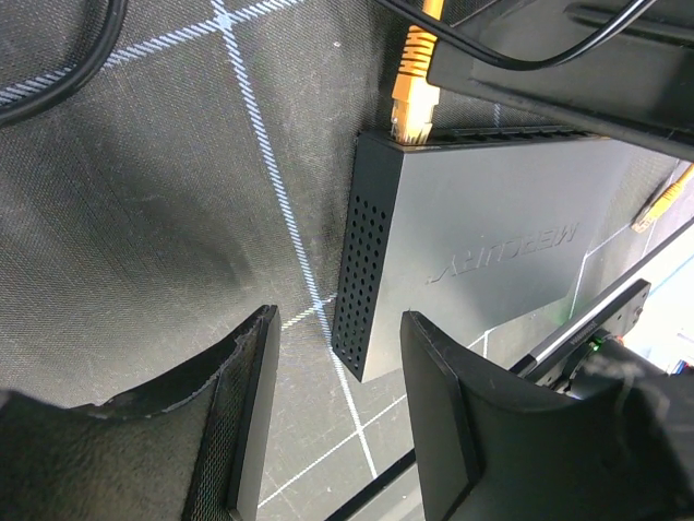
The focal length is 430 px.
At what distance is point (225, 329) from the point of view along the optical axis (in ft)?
0.515

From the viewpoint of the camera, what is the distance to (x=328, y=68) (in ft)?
0.429

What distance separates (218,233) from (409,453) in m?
0.246

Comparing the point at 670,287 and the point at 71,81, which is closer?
the point at 71,81

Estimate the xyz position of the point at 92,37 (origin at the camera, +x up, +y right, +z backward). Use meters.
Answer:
(0.050, -0.057, -0.096)

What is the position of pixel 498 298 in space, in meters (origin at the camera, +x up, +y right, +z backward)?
(-0.019, 0.076, -0.213)

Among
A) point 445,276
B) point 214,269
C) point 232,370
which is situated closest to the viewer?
point 232,370

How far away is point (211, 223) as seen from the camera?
13.4 cm

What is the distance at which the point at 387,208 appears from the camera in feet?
0.469

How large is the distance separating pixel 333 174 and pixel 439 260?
0.177ft

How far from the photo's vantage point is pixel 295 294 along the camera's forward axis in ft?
0.554

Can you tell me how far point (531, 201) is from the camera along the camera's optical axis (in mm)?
186

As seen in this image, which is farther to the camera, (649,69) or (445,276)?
(445,276)

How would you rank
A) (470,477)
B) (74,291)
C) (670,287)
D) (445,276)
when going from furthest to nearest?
(670,287) > (445,276) > (74,291) > (470,477)

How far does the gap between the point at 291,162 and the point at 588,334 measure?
34.9cm

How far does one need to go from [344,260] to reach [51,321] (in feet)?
0.322

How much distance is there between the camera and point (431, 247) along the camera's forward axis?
0.162 meters

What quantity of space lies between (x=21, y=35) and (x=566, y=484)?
0.407ft

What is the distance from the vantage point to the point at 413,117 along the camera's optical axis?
136 mm

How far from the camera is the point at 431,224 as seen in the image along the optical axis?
15.5 centimetres

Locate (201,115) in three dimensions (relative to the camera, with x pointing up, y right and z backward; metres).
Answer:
(0.040, -0.040, -0.117)

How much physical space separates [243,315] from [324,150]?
0.218 feet

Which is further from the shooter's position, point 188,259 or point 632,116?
point 188,259
